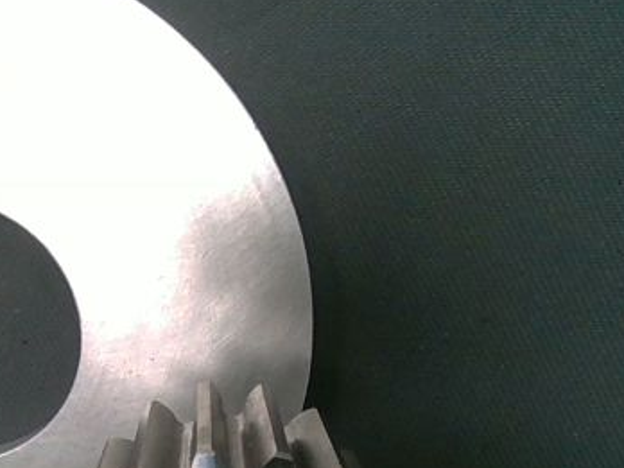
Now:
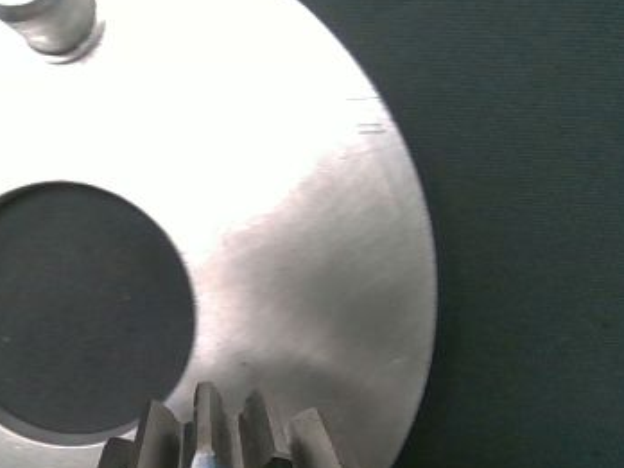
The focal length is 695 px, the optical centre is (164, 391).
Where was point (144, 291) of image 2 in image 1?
[33, 304]
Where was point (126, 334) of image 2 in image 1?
[18, 347]
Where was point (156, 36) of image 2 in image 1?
[23, 55]
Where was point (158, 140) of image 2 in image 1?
[32, 156]
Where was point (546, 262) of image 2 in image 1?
[422, 260]
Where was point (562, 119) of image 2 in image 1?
[427, 120]
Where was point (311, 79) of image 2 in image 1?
[176, 91]
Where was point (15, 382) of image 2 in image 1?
out of view
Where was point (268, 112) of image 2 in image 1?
[136, 124]
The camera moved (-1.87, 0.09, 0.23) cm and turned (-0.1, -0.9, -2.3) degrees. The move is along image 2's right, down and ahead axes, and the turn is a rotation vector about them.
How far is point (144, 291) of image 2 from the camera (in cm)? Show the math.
In image 1: (33, 304)
Lens distortion: small
Corrected for the turn = (33, 304) rotated by (0.1, 0.9, 2.3) degrees = (48, 298)
Disparity in x = 48 - 144 = -96 px
Pixels from centre = 48 - 164 = -116 px
Depth = (focal length × move right - pixels from centre × move ahead) / disparity = (695 × (-1.87) - (-116) × 0.23) / (-96) = (-1299.65 - (-26.68)) / (-96) = -1272.97 / (-96) = 13.3 cm
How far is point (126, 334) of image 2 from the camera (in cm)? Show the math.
In image 1: (18, 347)
Lens distortion: small
Corrected for the turn = (18, 347) rotated by (0.1, 0.9, 2.3) degrees = (31, 340)
Disparity in x = 31 - 126 = -95 px
Pixels from centre = 31 - 164 = -133 px
Depth = (focal length × move right - pixels from centre × move ahead) / disparity = (695 × (-1.87) - (-133) × 0.23) / (-95) = (-1299.65 - (-30.59)) / (-95) = -1269.06 / (-95) = 13.4 cm
